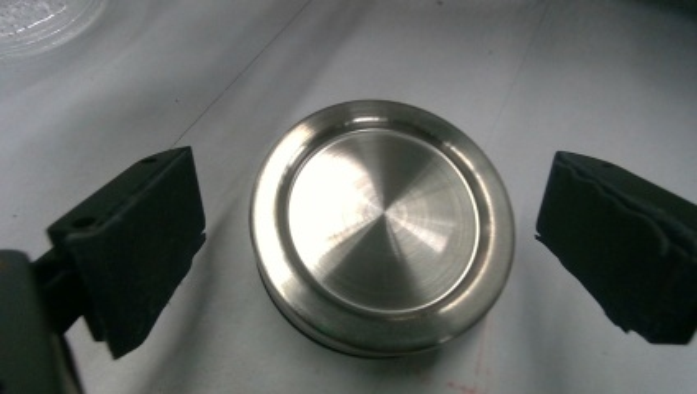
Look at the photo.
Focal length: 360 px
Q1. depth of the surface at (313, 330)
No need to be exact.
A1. about 9 cm

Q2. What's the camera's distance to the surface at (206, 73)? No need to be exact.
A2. about 13 cm

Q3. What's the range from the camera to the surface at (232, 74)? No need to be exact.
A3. about 13 cm

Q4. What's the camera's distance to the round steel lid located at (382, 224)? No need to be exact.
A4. about 10 cm

